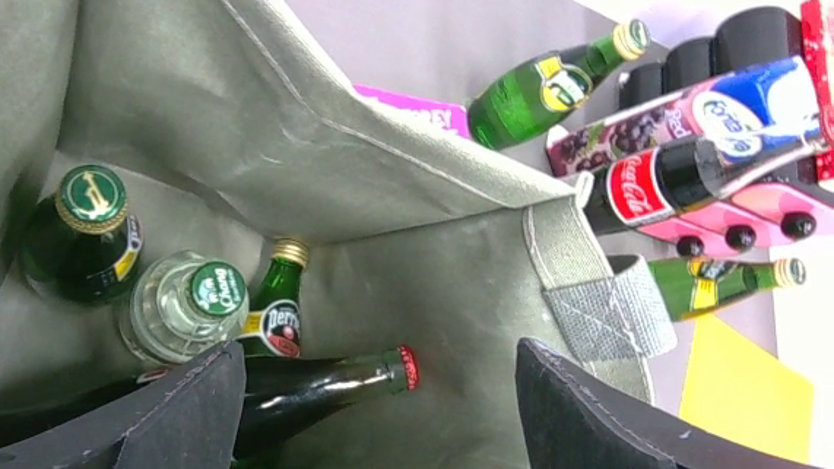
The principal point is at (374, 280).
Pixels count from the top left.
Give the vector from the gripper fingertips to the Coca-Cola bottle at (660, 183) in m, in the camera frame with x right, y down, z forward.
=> (0.226, -0.096, 0.300)
